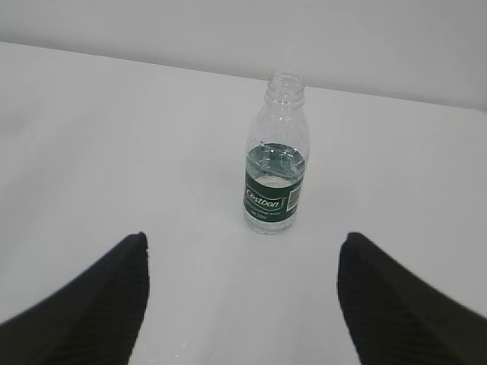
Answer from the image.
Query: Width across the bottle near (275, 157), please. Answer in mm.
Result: 56 millimetres.
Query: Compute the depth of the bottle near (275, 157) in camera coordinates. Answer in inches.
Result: 12.8 inches.
